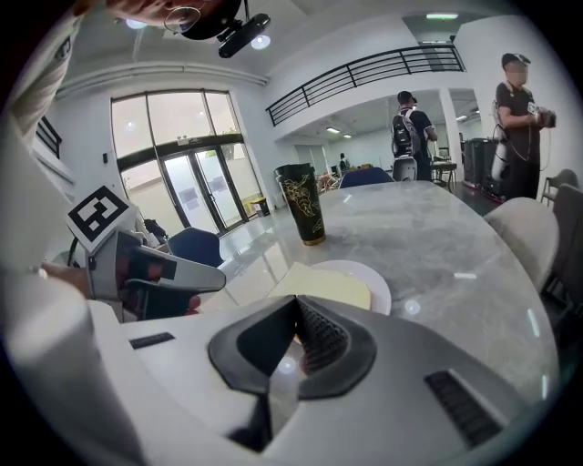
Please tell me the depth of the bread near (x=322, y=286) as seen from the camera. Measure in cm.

Estimated at 19.3 centimetres.

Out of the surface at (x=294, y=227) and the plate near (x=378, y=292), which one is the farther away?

the surface at (x=294, y=227)

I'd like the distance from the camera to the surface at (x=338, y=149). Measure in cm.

574.9 centimetres or so.

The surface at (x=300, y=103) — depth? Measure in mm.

The depth is 3434 millimetres.

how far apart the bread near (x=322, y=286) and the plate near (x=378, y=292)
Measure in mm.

Best guess: 77 millimetres.

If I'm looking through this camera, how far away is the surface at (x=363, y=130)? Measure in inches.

The camera is 183.7 inches from the surface at (x=363, y=130).

